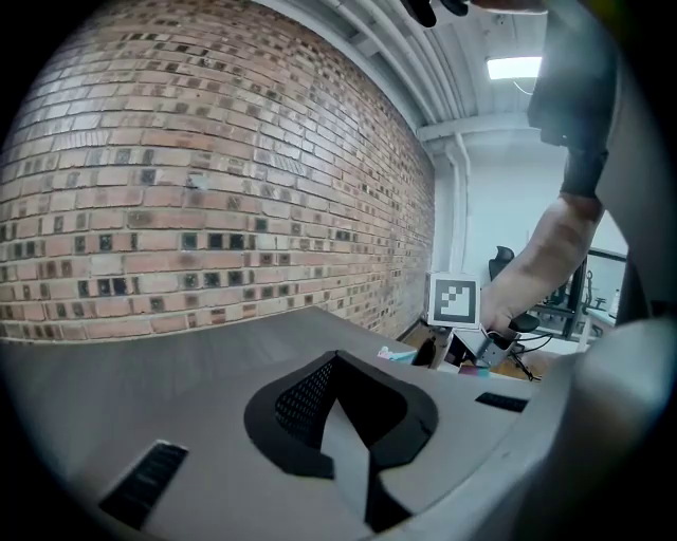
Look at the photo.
What's the depth to the point at column 333, row 188? Round it.
=> Estimated at 75 cm.
How far into the scene is the brick wall at pixel column 213, row 191, counting from the camera? Round it.
=> It's 40 cm away.
Tell me how much more distant the point at column 415, row 172 is than the point at column 392, row 180. Round it.
=> by 35 cm
